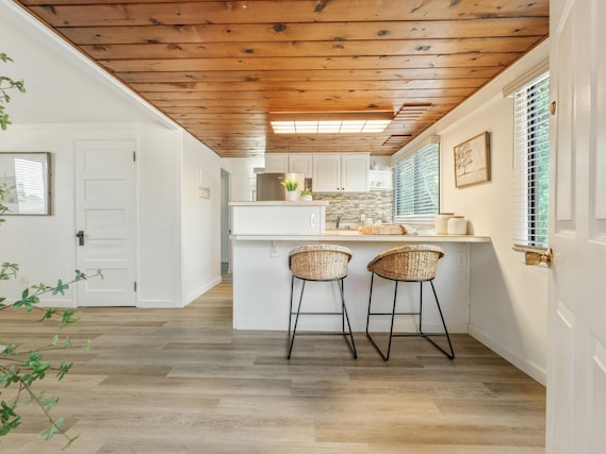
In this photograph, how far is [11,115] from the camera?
144 inches

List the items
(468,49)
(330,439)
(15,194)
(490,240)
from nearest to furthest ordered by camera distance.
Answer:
(330,439), (468,49), (490,240), (15,194)

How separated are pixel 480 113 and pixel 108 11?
9.50ft

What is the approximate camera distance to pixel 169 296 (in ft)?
13.1

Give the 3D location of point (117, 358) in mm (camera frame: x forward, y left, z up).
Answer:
(2522, 1428, -1016)

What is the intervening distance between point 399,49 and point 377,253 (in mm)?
1746

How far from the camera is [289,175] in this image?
3.74 meters

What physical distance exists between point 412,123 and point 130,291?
154 inches

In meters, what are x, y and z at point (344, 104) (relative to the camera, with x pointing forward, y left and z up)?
(3.14, -0.39, 1.16)

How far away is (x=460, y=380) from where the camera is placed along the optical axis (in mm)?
2246

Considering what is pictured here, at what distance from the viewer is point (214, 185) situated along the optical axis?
5.37 metres

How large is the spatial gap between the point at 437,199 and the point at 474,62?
190cm

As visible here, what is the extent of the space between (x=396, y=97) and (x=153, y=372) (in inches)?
117

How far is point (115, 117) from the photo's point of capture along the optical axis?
3.77 m

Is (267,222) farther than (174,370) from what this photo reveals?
Yes

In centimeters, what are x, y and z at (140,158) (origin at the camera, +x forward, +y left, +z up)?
(396, 197, 82)

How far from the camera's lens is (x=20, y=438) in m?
1.59

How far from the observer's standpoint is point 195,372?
2.30m

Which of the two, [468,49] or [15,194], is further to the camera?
[15,194]

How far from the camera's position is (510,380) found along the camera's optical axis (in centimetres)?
225

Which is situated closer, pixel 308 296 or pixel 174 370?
pixel 174 370

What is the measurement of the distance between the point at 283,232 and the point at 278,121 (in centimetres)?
107

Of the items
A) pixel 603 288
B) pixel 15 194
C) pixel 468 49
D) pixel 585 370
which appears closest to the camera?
pixel 603 288
